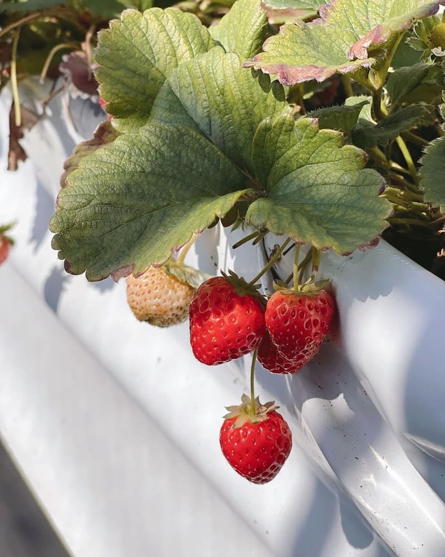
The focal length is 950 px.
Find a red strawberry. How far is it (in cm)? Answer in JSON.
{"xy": [225, 319], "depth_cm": 40.4}
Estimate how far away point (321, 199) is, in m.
0.382
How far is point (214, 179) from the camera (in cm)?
41.0
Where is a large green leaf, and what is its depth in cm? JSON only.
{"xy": [212, 175], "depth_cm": 41.0}
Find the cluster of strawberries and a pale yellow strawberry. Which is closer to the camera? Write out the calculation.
Cluster of strawberries: pixel (237, 337), depth ≈ 40.5 cm
Pale yellow strawberry: pixel (159, 297), depth ≈ 46.8 cm
Depths: 40.5 < 46.8
Closer to the camera: cluster of strawberries
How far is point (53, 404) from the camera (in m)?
0.694
